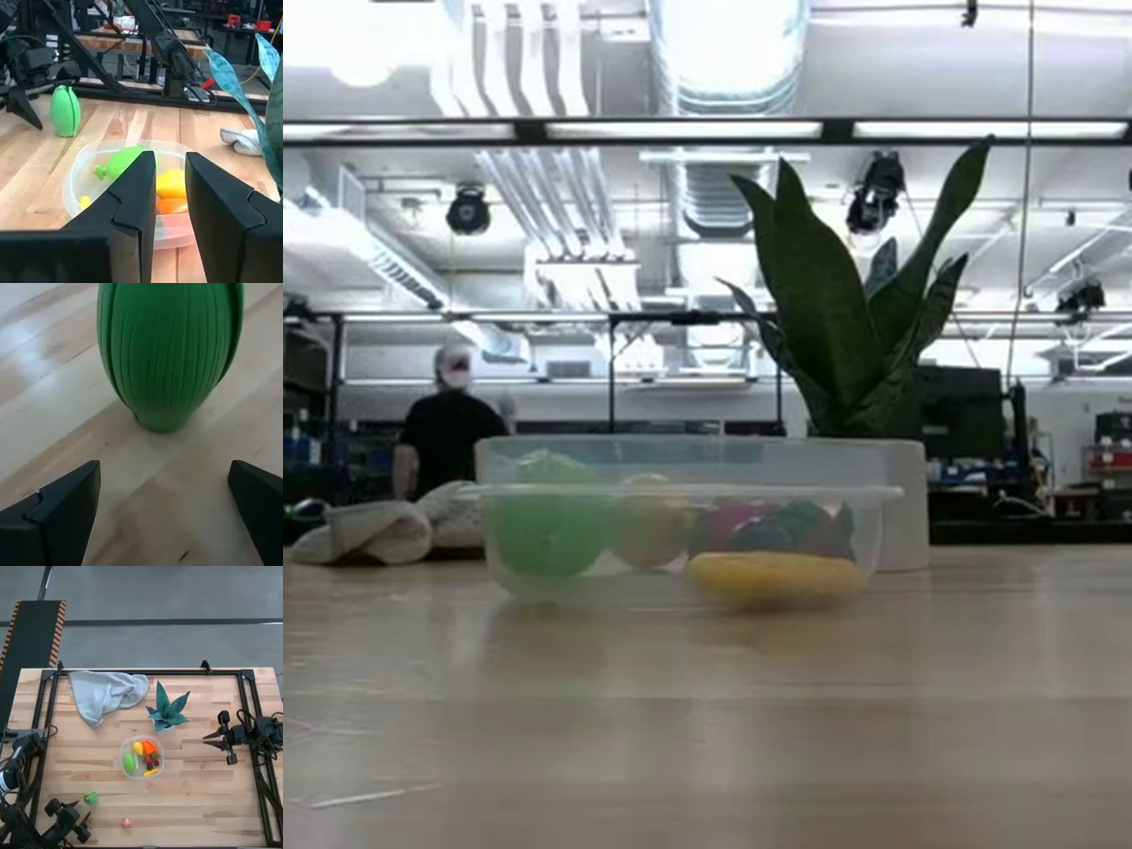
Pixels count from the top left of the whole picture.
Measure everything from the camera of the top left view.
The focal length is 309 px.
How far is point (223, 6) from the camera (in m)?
3.805
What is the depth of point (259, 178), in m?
0.460
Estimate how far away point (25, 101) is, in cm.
56.0
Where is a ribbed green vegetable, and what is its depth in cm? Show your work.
Pixel: (65, 110)
Edges: (65, 86), (65, 137)
Size in the image = 137 − 86 = 51 px
Real size ≈ 8.9 cm
Depth = focal length × real size ÷ size in the image = 309 × 8.9 ÷ 51 = 53.9 cm
